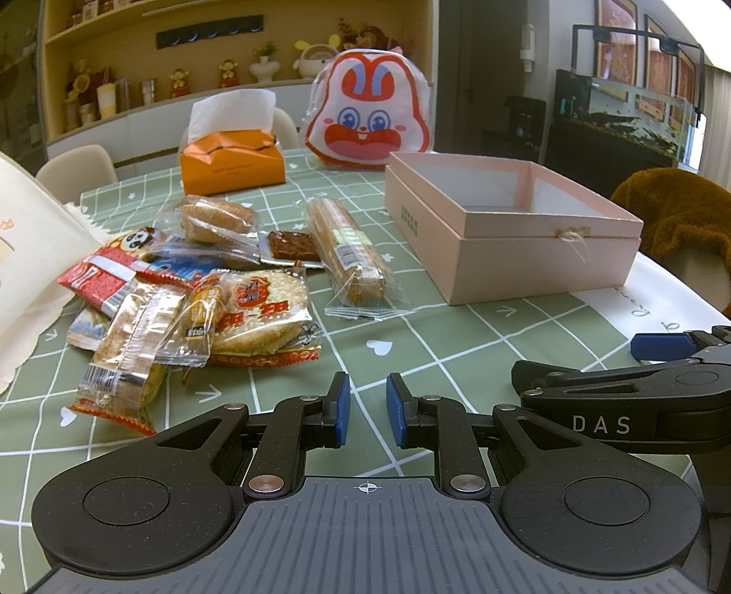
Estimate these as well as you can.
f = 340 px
Do you think the spot at (414, 60) or the rabbit-face bag located at (368, 114) is closer to the camera? Answer in JSON. Answer: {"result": "rabbit-face bag located at (368, 114)"}
Who is nearer to the camera, the spot at (227, 432) or the spot at (381, 324)? Answer in JSON. Answer: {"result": "spot at (227, 432)"}
Say the depth of the spot at (588, 98). I need it in meters. Answer in JSON. Answer: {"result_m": 1.615}
Give a pixel on the orange tissue box, and its distance along the optical axis in meters. Answer in JSON. Answer: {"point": [231, 160], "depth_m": 0.429}
Where in the image do you see a long biscuit pack, and how far from the camera (in meters)? Answer in JSON. Answer: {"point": [350, 251], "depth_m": 0.227}
Give the pixel coordinates of the green checked cloth. Answer in JSON. Answer: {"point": [457, 347]}
